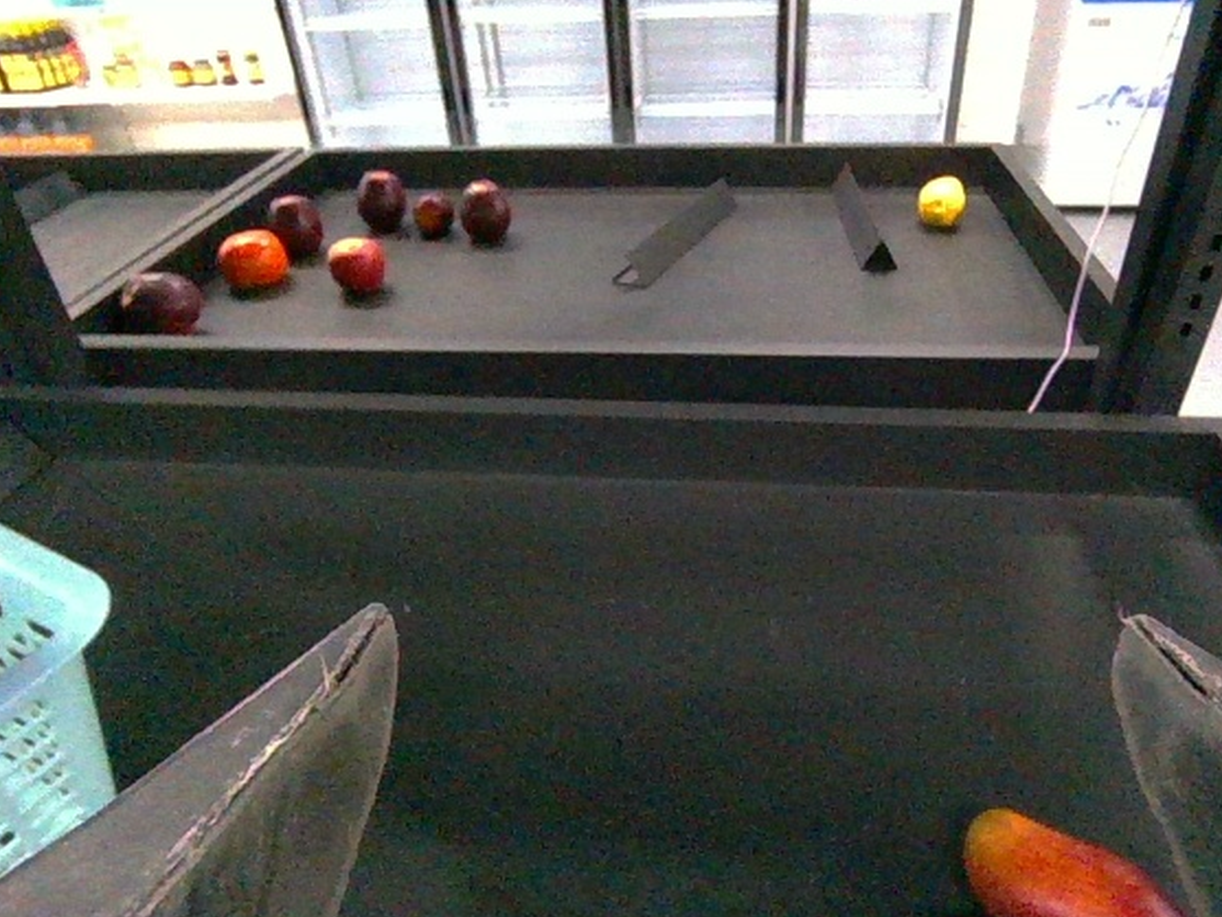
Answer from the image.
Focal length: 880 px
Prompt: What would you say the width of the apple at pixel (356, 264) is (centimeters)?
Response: Around 7.3 centimeters, I'd say.

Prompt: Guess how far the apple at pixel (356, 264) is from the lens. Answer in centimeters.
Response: Approximately 113.9 centimeters.

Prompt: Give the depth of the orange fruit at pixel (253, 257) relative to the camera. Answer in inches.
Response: The orange fruit at pixel (253, 257) sits about 45.8 inches away.

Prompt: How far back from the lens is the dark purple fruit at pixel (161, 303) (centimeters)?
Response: 102.5 centimeters, roughly.

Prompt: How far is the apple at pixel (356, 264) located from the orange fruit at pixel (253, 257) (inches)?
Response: About 6.0 inches apart.

